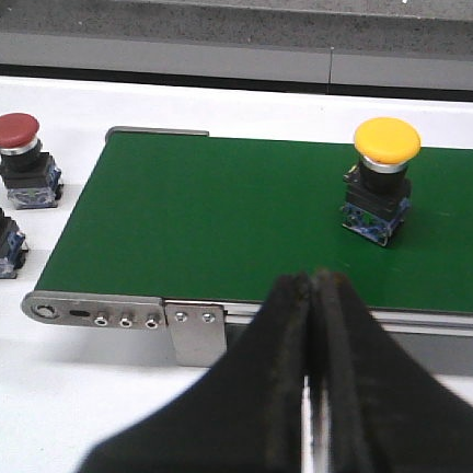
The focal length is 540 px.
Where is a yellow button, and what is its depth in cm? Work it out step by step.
Location: (387, 139)
Endpoints: (355, 140), (419, 140)
Size in pixels = 419 - 355 = 64 px
Actual size ≈ 3.8 cm
Depth = focal length * actual size / size in pixels = 540 * 3.8 / 64 = 32.1 cm
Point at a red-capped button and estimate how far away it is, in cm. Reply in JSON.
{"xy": [12, 130], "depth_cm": 39.8}
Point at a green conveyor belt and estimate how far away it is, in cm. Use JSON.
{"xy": [182, 216], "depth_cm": 34.1}
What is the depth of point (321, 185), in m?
0.369
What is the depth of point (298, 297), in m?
0.105
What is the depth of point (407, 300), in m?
0.303
